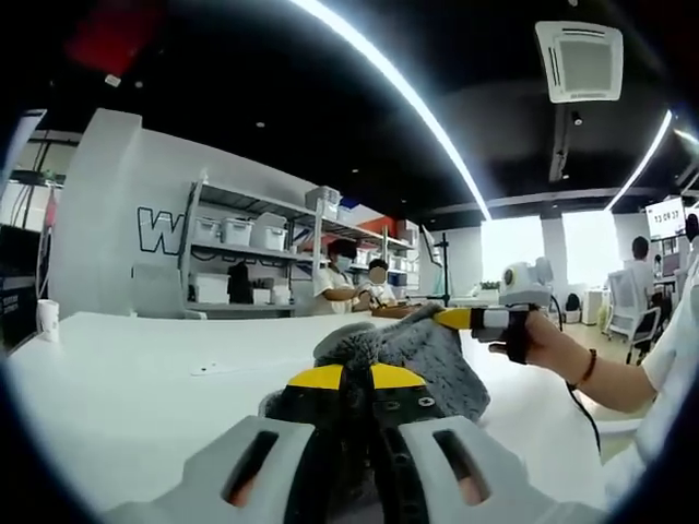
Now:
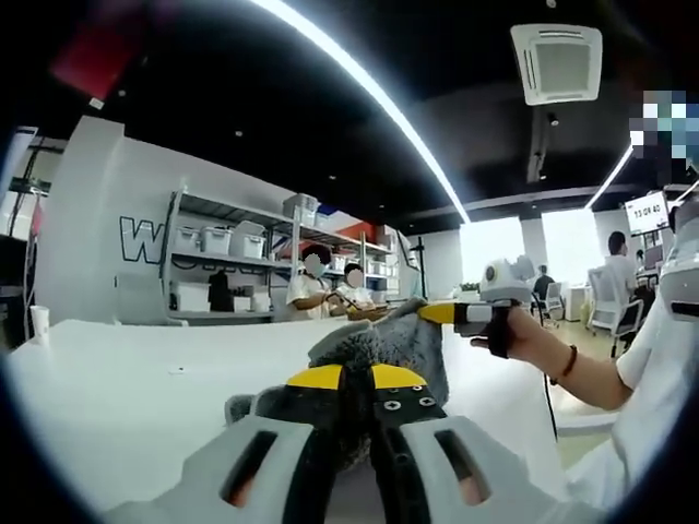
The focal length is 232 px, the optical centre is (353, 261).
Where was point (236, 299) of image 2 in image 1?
[255, 291]
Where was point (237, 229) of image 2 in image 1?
[258, 221]
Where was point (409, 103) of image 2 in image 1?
[431, 95]
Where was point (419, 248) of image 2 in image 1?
[444, 244]
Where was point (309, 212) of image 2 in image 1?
[331, 205]
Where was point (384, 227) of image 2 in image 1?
[406, 222]
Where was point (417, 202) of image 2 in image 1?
[439, 197]
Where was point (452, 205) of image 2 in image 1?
[474, 202]
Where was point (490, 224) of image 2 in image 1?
[512, 222]
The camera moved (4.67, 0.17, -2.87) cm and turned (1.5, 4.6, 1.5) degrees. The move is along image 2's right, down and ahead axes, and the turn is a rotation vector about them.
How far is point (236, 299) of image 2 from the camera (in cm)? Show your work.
Same point in image 1: (255, 291)
Lens distortion: too large to triangulate
Depth by eye ≈ 234.2 cm
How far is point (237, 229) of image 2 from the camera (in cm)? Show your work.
Same point in image 1: (258, 221)
Lens distortion: too large to triangulate
Depth by eye ≈ 218.4 cm
